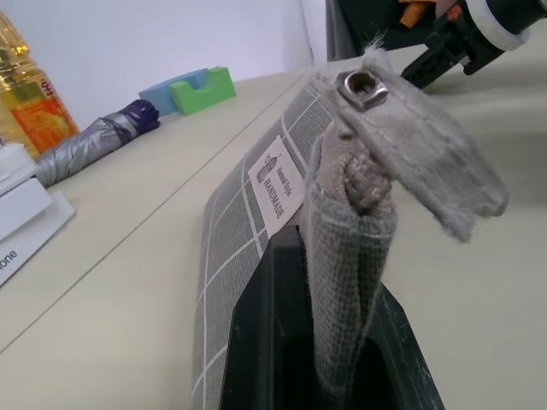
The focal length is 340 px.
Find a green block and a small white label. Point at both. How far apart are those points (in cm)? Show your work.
Green block: pixel (191, 100), depth ≈ 59.3 cm
Small white label: pixel (276, 179), depth ≈ 14.9 cm
Difference in the image plane ≈ 22.7 cm
Depth difference = 59.3 − 14.9 = 44.4 cm
Total distance = √(difference in the image plane² + depth difference²) = √(22.7² + 44.4²) = 49.9 cm
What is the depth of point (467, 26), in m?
0.28
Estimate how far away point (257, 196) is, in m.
0.16
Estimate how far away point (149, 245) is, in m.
0.25
